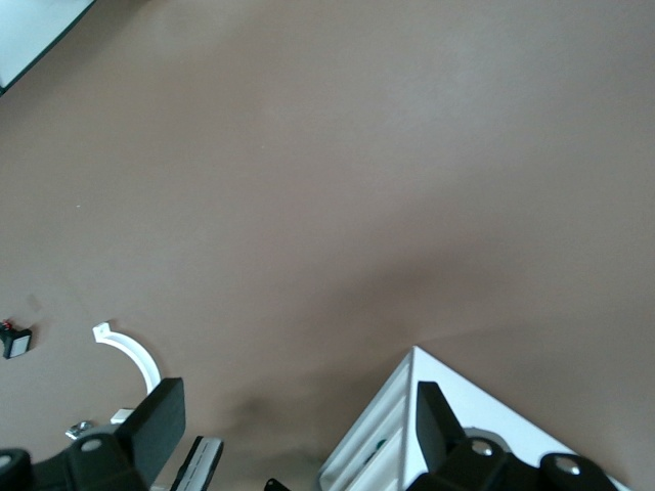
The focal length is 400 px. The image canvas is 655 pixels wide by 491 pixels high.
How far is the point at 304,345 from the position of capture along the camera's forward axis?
582 mm

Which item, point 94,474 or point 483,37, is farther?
point 483,37

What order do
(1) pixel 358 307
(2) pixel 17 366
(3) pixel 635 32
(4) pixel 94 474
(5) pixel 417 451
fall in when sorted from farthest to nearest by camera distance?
(2) pixel 17 366
(1) pixel 358 307
(3) pixel 635 32
(5) pixel 417 451
(4) pixel 94 474

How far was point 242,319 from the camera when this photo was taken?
23.53 inches

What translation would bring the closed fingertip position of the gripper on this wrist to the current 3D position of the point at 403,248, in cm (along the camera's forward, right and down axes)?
(34.8, 10.6, -5.8)

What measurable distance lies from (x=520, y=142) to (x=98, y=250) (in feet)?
2.057

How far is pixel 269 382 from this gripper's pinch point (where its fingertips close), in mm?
481

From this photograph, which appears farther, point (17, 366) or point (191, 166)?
point (17, 366)

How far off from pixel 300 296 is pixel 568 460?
0.479 meters

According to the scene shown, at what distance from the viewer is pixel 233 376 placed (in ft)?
2.058

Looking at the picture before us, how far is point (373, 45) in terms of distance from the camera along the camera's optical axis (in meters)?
0.461

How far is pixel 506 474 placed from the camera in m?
0.099

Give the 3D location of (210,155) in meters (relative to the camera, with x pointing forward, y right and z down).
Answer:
(0.544, -0.165, -0.126)

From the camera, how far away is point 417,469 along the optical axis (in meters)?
0.322

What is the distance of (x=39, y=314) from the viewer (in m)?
0.695

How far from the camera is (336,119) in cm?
49.2

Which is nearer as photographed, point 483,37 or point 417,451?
point 417,451

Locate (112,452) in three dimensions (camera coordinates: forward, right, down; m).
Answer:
(0.106, -0.059, 0.056)

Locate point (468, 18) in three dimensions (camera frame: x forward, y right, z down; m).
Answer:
(0.432, 0.152, -0.251)

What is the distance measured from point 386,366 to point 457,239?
206 mm

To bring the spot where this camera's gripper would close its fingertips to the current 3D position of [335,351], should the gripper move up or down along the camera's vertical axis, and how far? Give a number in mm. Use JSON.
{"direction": "down", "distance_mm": 91}

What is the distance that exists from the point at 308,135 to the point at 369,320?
10.29 inches

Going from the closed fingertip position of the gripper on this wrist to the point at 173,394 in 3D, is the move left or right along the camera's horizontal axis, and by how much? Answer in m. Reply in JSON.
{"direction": "left", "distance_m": 0.045}

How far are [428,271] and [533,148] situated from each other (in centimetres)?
18.9

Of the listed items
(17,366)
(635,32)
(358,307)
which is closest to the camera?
(635,32)

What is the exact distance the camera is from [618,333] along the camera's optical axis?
0.475m

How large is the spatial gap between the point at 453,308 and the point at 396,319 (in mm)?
77
